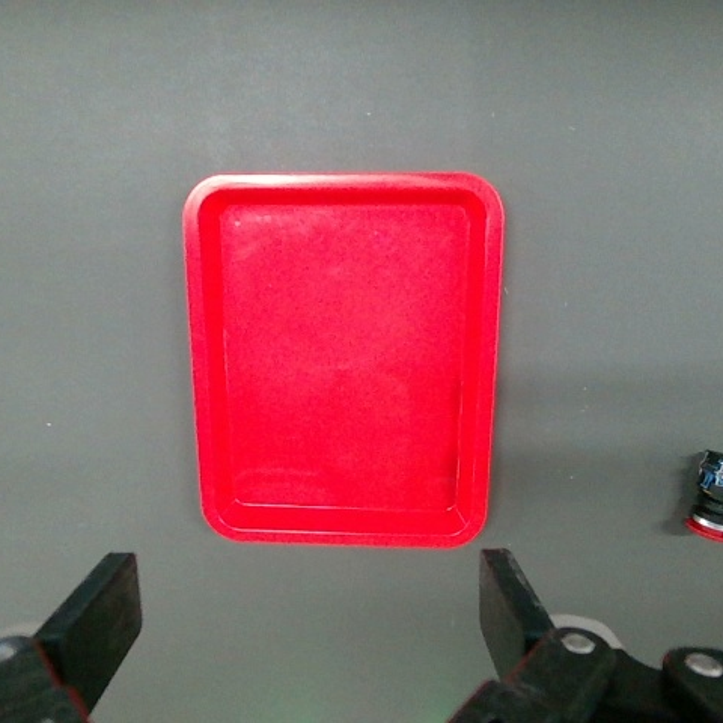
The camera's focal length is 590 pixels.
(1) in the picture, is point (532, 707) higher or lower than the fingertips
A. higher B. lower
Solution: B.
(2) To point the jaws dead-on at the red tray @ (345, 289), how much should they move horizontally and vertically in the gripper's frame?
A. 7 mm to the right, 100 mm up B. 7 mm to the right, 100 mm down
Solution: A.
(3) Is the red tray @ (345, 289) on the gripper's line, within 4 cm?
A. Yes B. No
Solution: B.
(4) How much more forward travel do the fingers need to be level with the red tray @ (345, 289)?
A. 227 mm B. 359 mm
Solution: B.
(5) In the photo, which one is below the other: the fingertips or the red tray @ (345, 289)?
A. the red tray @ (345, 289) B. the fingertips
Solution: B.
